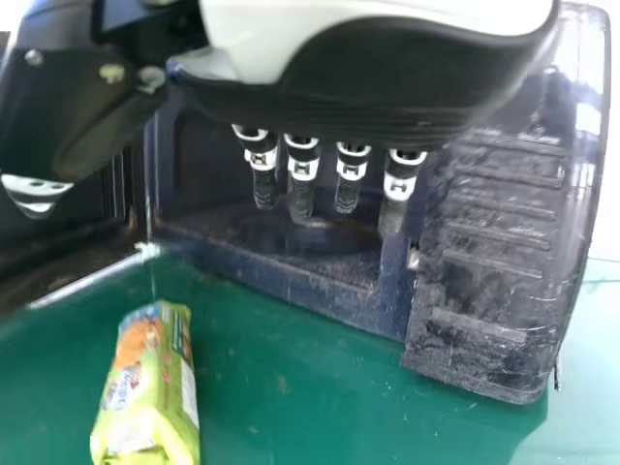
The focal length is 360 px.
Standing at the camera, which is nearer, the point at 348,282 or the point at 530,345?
the point at 530,345

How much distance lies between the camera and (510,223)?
195mm

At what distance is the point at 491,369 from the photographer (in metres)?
0.211

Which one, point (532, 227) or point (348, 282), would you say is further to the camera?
point (348, 282)

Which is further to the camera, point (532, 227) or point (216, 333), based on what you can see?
point (216, 333)

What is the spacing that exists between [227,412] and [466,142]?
0.239m

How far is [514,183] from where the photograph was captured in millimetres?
190

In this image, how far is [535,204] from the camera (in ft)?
0.608

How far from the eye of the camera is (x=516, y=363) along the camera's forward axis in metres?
0.201

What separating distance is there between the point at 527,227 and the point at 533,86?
0.083m

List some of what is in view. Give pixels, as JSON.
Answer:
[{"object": "packet", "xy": [150, 388]}]

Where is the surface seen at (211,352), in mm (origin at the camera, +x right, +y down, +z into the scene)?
(-95, 121, 278)

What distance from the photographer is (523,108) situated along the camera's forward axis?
18.0 centimetres

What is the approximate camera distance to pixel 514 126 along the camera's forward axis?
18.5cm

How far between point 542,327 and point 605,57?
0.169 metres

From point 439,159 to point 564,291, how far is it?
114 millimetres

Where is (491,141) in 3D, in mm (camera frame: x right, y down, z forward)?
(100, -40, 194)

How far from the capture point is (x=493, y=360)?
0.210 m
